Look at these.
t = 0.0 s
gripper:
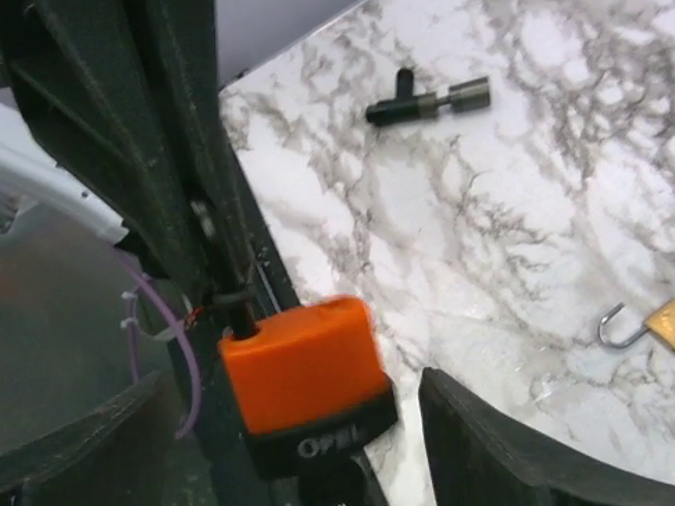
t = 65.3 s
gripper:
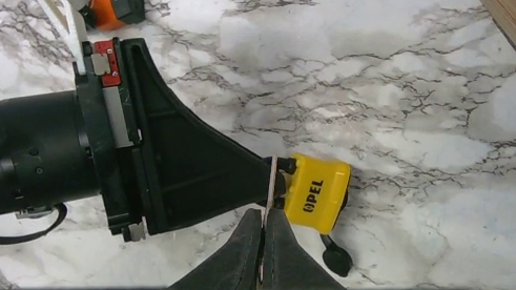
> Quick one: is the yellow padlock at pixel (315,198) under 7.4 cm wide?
yep
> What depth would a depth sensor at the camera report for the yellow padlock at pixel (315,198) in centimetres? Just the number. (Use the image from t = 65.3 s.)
26.6
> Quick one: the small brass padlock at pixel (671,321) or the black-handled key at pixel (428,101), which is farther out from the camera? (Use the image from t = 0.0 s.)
black-handled key
